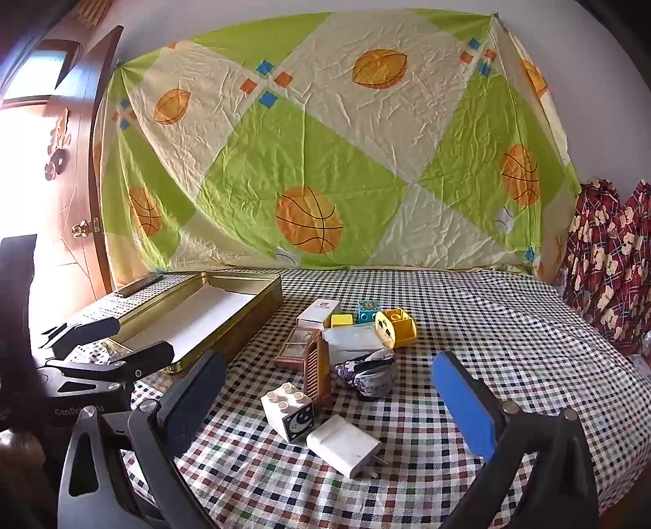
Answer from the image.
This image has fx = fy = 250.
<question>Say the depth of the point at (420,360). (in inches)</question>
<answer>Close to 11.1in.</answer>
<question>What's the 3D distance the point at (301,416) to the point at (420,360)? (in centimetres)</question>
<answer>About 16.8cm, straight-line.</answer>
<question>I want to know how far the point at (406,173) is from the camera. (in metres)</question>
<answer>It's 0.502m away.</answer>
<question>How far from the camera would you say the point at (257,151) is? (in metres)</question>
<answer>Estimated at 0.514m.</answer>
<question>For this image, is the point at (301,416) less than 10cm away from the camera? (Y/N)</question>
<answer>N</answer>
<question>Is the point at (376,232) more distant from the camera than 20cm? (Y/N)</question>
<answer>Y</answer>
